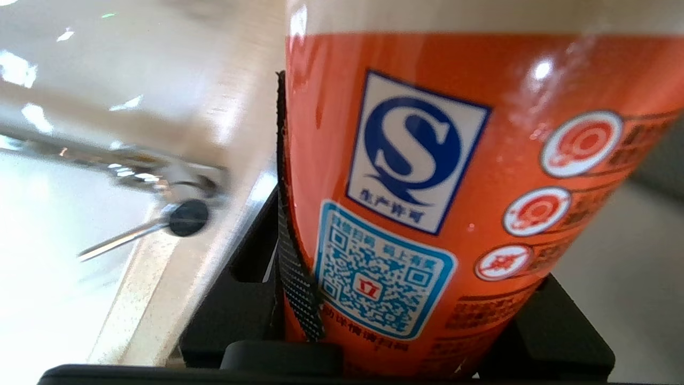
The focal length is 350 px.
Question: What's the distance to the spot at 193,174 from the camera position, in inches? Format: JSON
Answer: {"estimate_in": 13.6}

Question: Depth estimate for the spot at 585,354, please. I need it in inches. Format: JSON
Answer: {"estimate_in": 2.8}

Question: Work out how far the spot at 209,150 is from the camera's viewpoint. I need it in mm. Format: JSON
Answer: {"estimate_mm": 422}

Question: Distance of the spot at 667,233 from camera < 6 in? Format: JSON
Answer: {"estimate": false}

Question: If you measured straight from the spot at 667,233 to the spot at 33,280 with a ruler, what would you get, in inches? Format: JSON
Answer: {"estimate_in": 27.1}

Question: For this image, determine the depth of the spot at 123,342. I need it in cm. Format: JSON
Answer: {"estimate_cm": 54.4}

